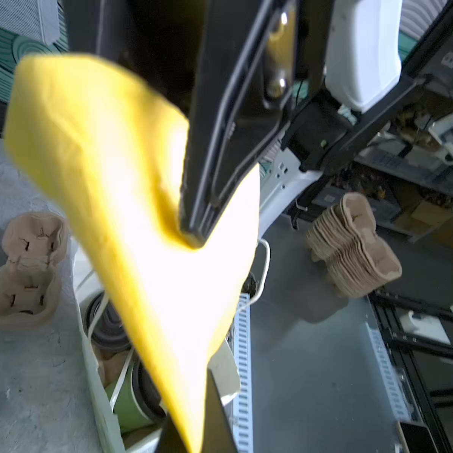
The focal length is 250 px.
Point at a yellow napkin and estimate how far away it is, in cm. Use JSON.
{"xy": [95, 136], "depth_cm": 6.3}
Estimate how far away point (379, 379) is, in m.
0.58
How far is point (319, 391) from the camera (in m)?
0.53
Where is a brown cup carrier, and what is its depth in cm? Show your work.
Location: (22, 295)
Edges: (12, 330), (45, 212)
Span in pixels = √((45 − 12)² + (330 − 212)²) = 123 px
True span ≈ 22.4 cm
Depth = focal length × true span ÷ span in pixels = 250 × 22.4 ÷ 123 = 45.5 cm
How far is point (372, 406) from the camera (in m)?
0.54
